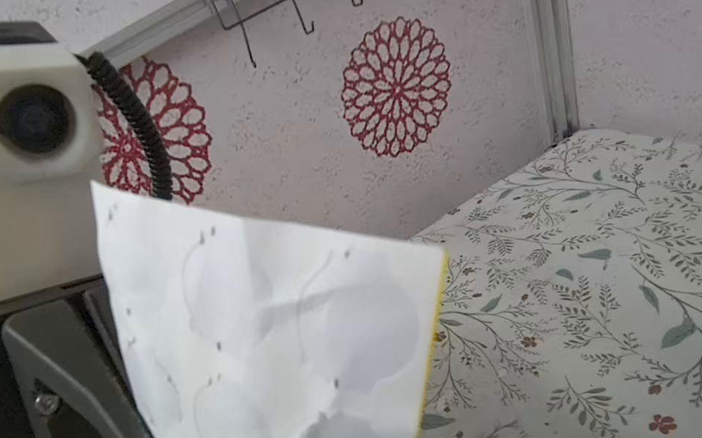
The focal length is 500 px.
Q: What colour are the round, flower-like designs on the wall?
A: Red
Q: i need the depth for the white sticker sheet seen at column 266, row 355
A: 8.9 cm
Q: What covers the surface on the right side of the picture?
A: Fabric with a leafy print
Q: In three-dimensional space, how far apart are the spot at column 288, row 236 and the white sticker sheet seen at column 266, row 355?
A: 2.2 cm
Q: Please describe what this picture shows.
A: A white sheet with a yellow right edge and faint rounded shapes is in the foreground, beside white and dark equipment on the left, with a leaf-patterned fabric on the right and a pale wall bearing round red designs behind.
